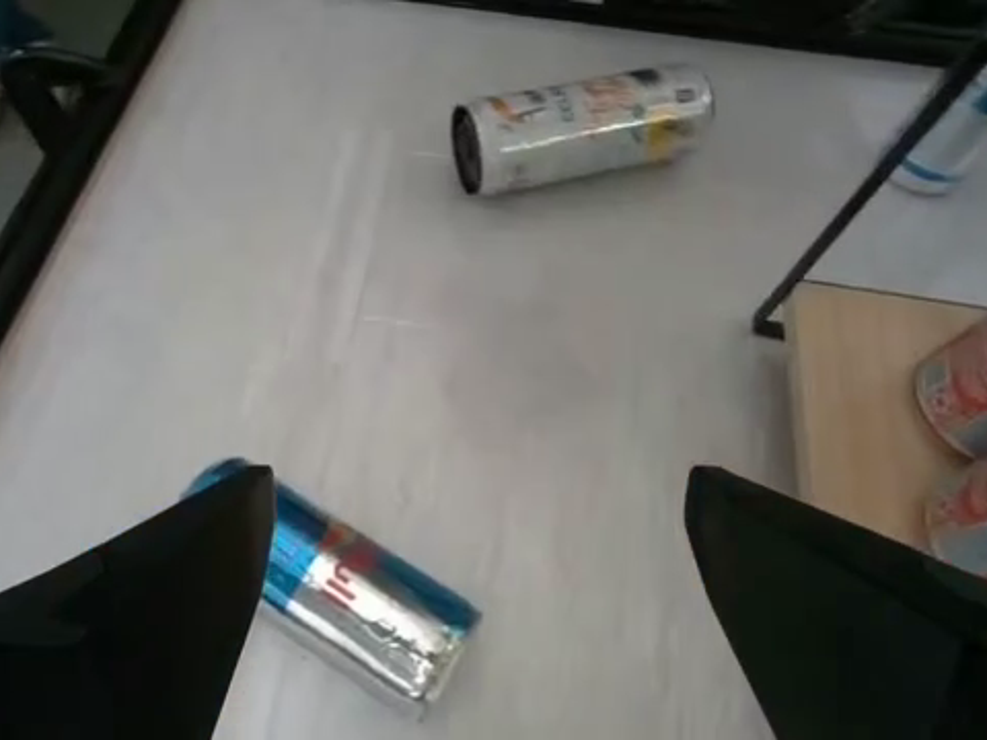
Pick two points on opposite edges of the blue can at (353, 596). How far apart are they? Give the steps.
True size: about 5.0 cm
Endpoints: (318, 652), (383, 550)
Size in the image = sqrt((383 - 318)^2 + (652 - 550)^2) = 121 px
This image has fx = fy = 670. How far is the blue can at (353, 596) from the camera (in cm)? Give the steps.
Depth = focal length * true size / size in the image = 670 * 5.0 / 121 = 27.7 cm
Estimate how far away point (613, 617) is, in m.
0.317
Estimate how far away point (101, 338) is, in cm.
38.5
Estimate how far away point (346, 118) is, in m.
0.467
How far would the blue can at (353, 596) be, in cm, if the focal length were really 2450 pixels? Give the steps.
Depth = focal length * true size / size in the image = 2450 * 5.0 / 121 = 101.2 cm
